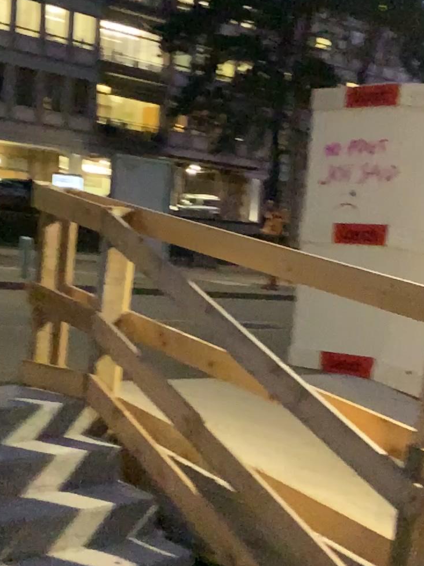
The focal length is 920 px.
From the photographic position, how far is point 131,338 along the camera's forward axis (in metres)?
4.33

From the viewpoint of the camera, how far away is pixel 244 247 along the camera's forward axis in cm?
383

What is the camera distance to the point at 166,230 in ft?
13.9

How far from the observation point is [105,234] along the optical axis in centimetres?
437

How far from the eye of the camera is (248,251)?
379cm

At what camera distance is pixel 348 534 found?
11.7ft

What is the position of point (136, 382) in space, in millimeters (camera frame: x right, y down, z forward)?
(-353, 463, 4293)

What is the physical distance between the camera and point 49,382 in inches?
184

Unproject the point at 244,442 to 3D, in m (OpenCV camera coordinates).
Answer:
(0.14, 0.67, 3.82)

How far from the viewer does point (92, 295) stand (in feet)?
15.2

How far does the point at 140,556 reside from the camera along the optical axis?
152 inches
